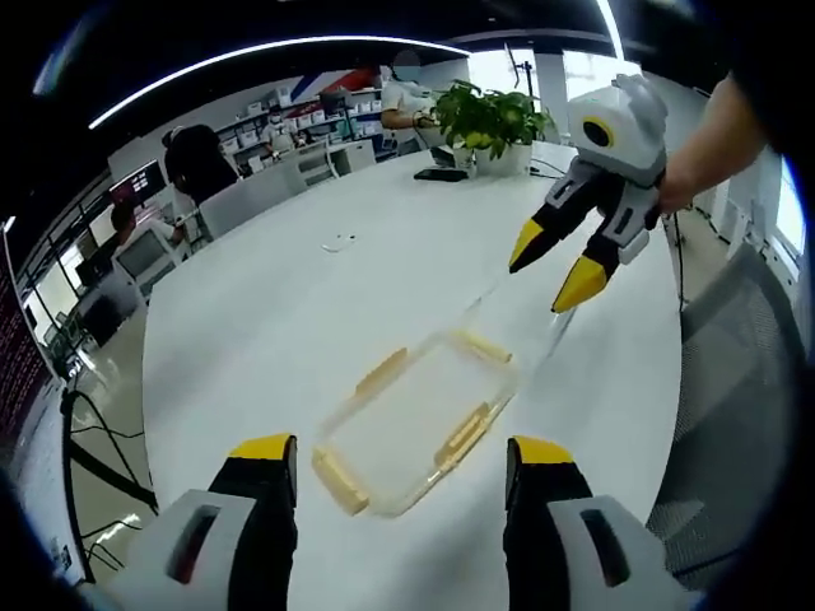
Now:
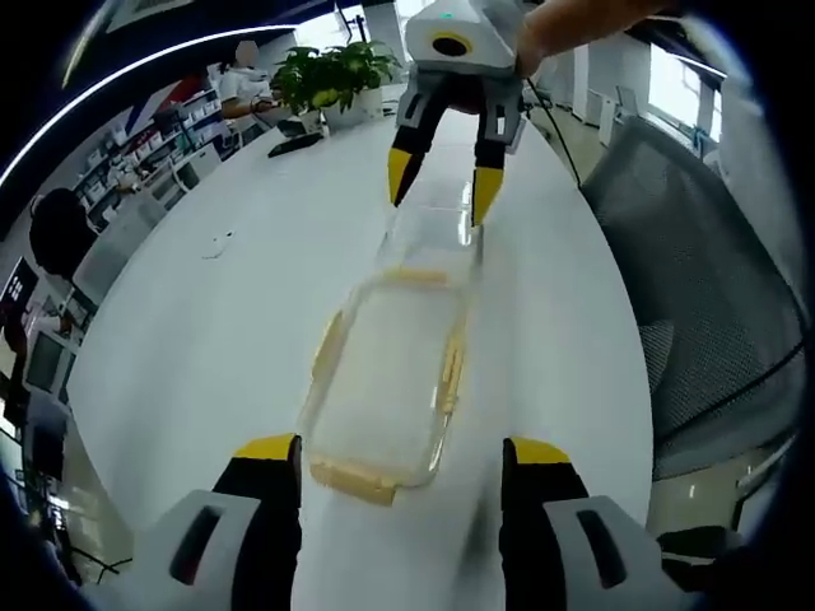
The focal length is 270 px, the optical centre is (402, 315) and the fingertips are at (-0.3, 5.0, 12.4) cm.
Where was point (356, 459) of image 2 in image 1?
[352, 466]
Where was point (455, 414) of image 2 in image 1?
[449, 475]
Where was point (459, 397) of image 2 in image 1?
[460, 463]
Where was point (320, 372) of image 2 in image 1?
[364, 389]
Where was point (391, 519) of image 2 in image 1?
[351, 528]
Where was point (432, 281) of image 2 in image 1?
[494, 356]
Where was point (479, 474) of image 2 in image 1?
[441, 528]
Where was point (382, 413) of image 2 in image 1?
[393, 443]
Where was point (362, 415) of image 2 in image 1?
[376, 437]
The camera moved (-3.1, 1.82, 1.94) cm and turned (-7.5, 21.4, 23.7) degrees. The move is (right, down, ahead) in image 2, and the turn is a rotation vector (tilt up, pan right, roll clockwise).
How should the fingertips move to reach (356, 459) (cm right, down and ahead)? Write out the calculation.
Same point in image 1: (352, 466)
Lens distortion: too large to triangulate
Depth by eye ≈ 17.4 cm
Right of the camera ≈ -3.3 cm
Down from the camera ≈ 10.4 cm
Offset = (right, down, depth) - fingertips = (-3.3, 10.4, 17.4) - (-0.3, 5.0, 12.4) = (-3.0, 5.4, 5.0) cm
Between the fingers? no
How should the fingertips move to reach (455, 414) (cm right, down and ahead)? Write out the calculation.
Same point in image 1: (449, 475)
Lens distortion: too large to triangulate
Depth by eye ≈ 18.5 cm
Right of the camera ≈ 3.9 cm
Down from the camera ≈ 7.2 cm
Offset = (right, down, depth) - fingertips = (3.9, 7.2, 18.5) - (-0.3, 5.0, 12.4) = (4.2, 2.2, 6.1) cm
Between the fingers? no
